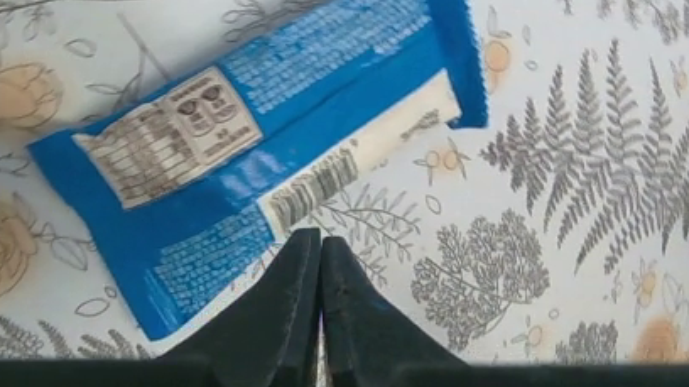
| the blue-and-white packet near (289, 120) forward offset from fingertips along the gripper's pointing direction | 0.04 m |
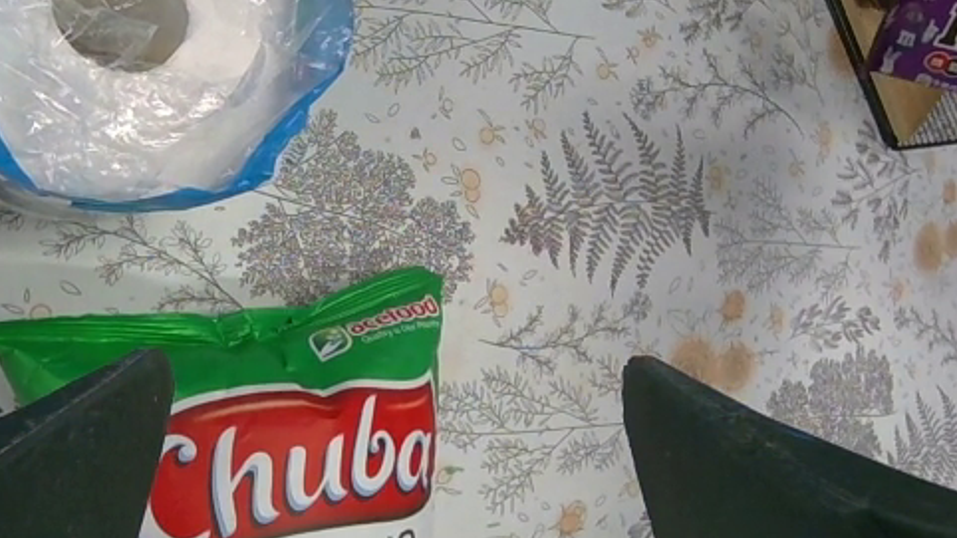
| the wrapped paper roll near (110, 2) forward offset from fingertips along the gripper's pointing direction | 0.09 m |
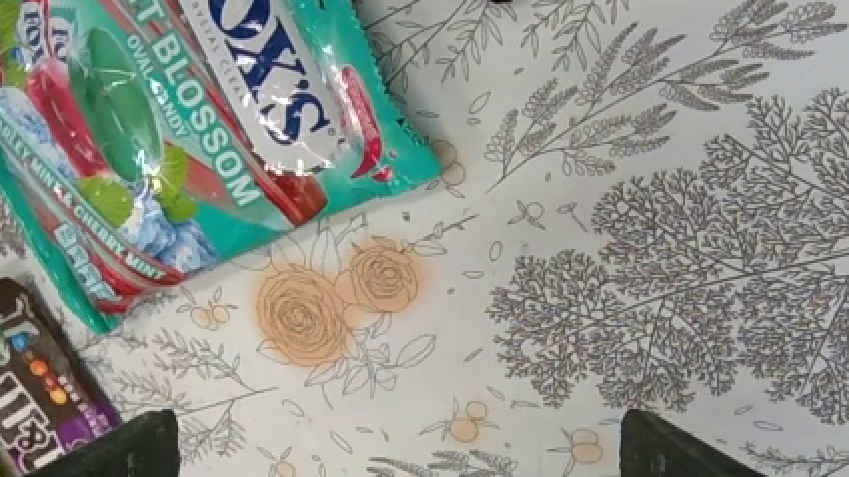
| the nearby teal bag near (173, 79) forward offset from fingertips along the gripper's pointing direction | 0.15 m |
